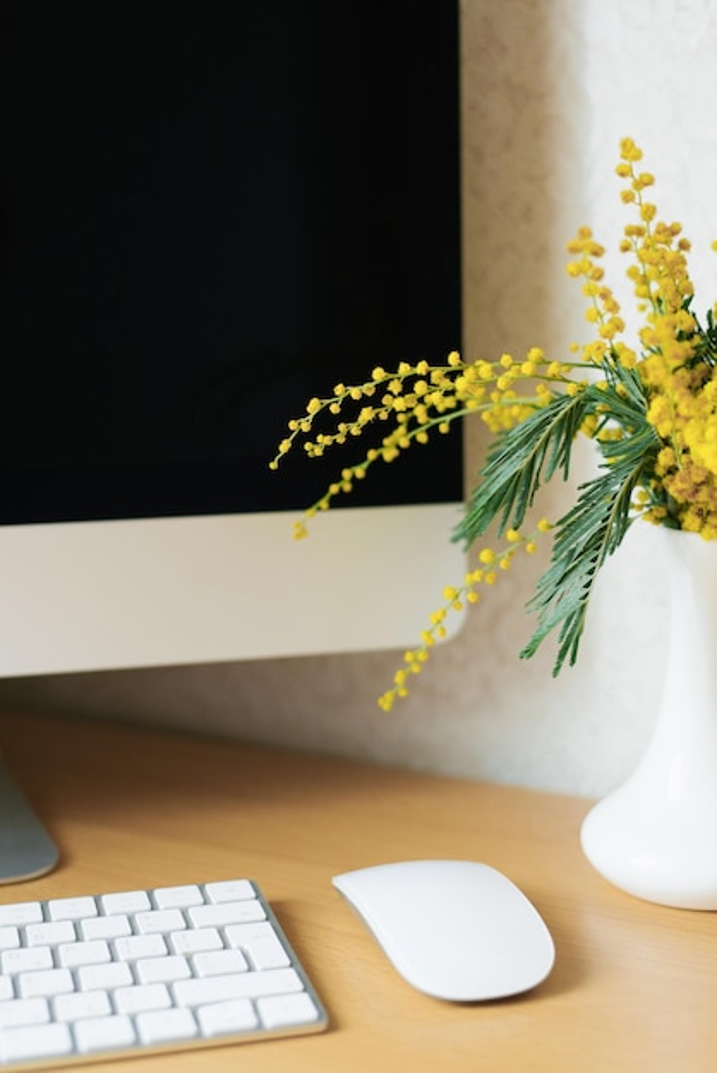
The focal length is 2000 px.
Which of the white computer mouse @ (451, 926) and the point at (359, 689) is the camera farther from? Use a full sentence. Between the point at (359, 689) and the white computer mouse @ (451, 926), the one that lies farther from the camera is the point at (359, 689).
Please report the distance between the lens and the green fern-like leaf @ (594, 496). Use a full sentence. The distance between the lens and the green fern-like leaf @ (594, 496) is 29.2 inches.
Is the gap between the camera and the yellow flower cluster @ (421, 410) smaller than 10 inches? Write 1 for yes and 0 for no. 0
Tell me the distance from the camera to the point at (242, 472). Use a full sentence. The estimated depth of the point at (242, 472) from the camera is 32.3 inches.
